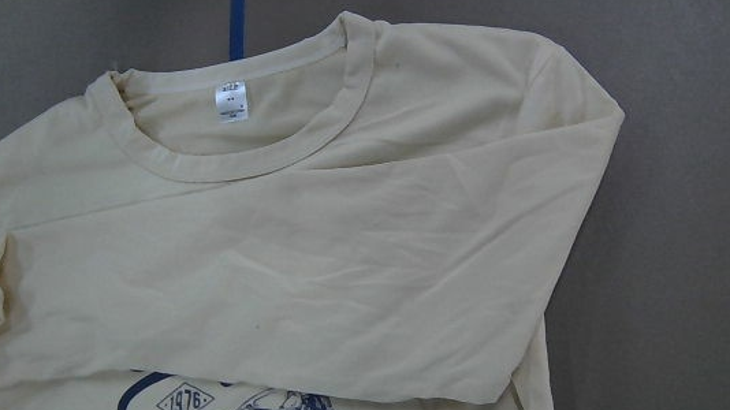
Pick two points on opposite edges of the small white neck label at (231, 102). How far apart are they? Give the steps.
Physical span ≈ 2.5 cm
Edge pixels: (229, 83), (233, 121)
Apparent span = √((233 - 229)² + (121 - 83)²) = 38 px
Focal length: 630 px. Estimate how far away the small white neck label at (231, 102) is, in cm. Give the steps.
Distance from the camera = focal length × physical span / apparent span = 630 × 2.5 / 38 = 41.4 cm
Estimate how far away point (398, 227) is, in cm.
36.7
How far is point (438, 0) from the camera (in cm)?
38.6
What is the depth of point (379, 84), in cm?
38.4
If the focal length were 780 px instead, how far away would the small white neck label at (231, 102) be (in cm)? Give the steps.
Distance from the camera = focal length × physical span / apparent span = 780 × 2.5 / 38 = 51.3 cm
